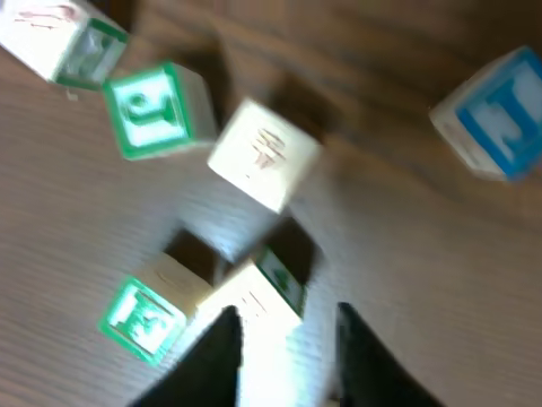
**Question:** the depth at pixel (280,363) in millimetres? Just the number.
**Answer:** 176

**Question:** If I drew a straight line from the blue-faced block seen at (506,95) to the pale block seen at (261,296), how long would it be in millimetres? Just the number.
**Answer:** 110

**Question:** Along the viewing direction, how far away is pixel (149,319) in millimetres? Just the number.
**Answer:** 151

**Question:** I'd like the distance from the camera to the pale block seen at (261,296). Answer in millimetres. Just the number.
**Answer:** 141

**Question:** Pixel (230,261) to pixel (89,260), how far in millimetres? Just the number.
**Answer:** 72

**Question:** Could you estimate how much farther pixel (132,259) is from the camera than the blue-faced block seen at (506,95) in millimetres? Just the number.
**Answer:** 64

**Question:** How far is pixel (242,253) from me, looking through this camera in millimetres? Just the number.
**Answer:** 170

